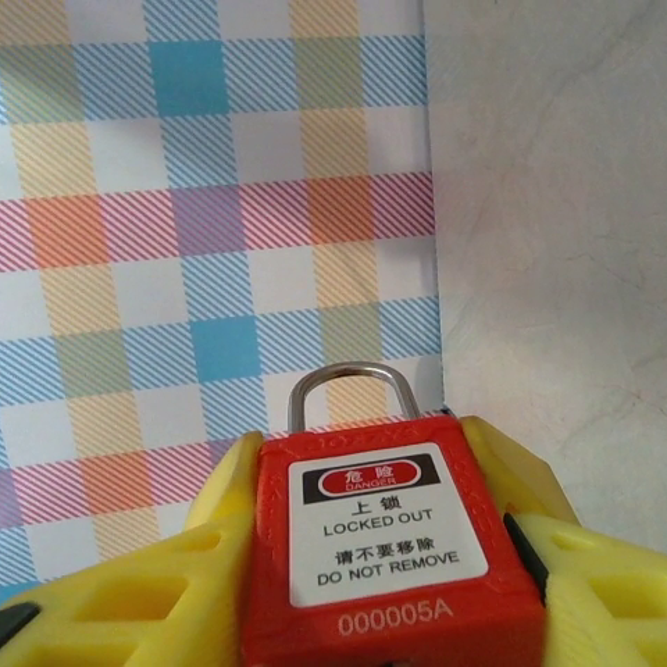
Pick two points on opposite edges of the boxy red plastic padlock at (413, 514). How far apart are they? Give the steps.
Physical span ≈ 3.7 cm
Opposite edges: (257, 514), (498, 514)
Span in the image = 498 − 257 = 241 px
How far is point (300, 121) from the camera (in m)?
0.712
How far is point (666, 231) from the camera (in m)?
0.293
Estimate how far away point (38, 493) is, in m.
0.749
